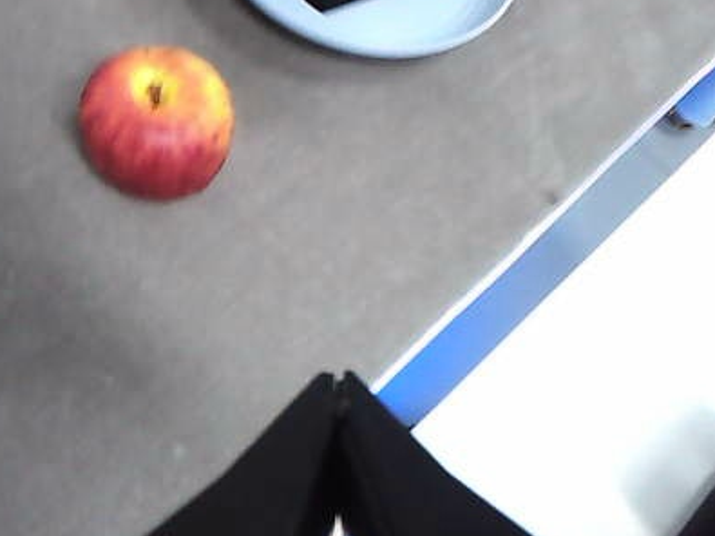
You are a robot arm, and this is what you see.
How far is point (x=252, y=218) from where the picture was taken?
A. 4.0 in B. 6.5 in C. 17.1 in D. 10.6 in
C
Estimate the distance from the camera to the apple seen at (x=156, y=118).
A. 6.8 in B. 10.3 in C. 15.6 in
C
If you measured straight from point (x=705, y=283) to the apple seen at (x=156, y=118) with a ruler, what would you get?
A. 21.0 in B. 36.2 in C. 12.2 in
C
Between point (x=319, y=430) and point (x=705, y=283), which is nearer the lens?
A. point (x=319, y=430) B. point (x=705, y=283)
A
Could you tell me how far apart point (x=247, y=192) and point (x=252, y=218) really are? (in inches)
0.6 in
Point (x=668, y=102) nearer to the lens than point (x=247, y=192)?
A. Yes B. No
B
